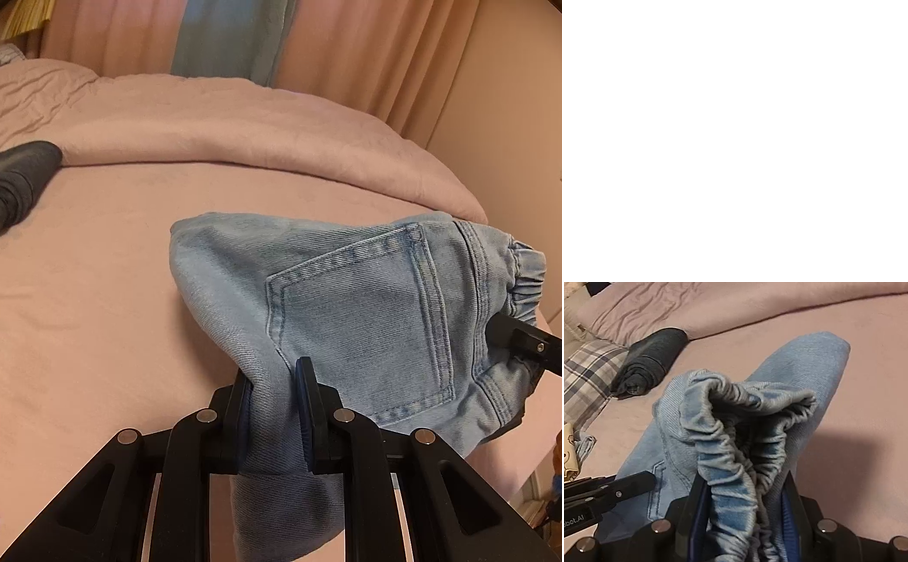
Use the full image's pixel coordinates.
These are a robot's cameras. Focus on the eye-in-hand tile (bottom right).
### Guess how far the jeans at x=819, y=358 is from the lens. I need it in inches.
5.1

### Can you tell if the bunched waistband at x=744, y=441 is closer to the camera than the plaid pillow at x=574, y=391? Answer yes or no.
yes

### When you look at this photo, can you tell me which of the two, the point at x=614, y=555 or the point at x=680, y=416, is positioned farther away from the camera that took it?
point at x=680, y=416

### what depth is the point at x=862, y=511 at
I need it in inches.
7.7

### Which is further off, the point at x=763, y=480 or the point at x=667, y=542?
point at x=763, y=480

